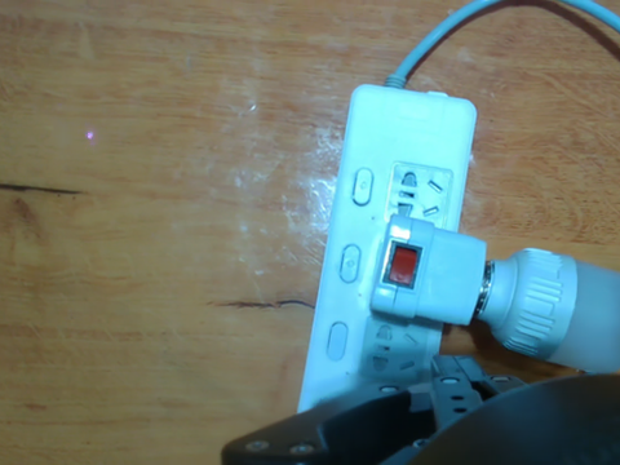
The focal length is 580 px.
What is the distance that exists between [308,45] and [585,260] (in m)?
0.209

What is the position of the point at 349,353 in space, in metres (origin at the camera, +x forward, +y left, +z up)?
(0.310, -0.021, -0.064)

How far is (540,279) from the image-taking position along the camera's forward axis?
24.3 centimetres

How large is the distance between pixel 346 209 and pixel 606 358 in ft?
0.477

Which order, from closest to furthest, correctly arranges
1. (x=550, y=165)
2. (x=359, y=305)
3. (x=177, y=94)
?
(x=359, y=305)
(x=550, y=165)
(x=177, y=94)

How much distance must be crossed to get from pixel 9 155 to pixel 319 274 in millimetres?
200

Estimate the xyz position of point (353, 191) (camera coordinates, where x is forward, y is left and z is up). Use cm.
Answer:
(31.5, -2.3, 2.2)

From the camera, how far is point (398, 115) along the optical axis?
0.315 m

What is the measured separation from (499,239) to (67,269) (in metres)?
0.257

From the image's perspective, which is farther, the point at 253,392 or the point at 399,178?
the point at 253,392

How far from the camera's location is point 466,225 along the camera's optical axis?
1.115 feet

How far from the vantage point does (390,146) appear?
1.034ft

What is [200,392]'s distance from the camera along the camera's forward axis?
348 millimetres

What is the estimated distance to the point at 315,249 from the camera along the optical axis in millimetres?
348

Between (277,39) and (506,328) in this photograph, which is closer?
(506,328)

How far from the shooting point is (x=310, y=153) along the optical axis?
0.352m

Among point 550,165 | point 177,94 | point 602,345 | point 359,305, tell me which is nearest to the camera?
point 602,345

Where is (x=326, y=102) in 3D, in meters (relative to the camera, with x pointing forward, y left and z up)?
(0.352, -0.010, 0.078)

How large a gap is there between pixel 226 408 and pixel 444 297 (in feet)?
0.537

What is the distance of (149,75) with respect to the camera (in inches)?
14.30

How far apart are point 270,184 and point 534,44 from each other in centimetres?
17.9

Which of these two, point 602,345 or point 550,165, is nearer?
point 602,345

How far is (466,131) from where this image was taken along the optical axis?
31.1cm
